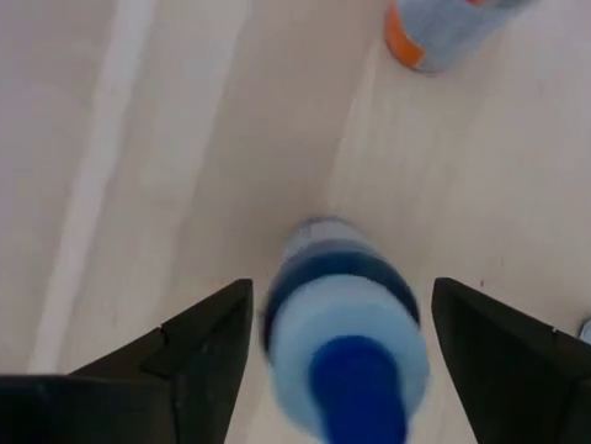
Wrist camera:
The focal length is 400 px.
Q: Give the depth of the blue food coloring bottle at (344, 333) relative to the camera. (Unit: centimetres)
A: 5.8 centimetres
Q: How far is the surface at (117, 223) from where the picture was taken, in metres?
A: 0.156 metres
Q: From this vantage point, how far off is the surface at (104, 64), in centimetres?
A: 15.0 centimetres
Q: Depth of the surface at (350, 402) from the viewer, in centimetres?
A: 5.0 centimetres
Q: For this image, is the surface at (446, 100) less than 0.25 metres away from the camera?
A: yes
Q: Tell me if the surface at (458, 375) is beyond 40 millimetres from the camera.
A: yes
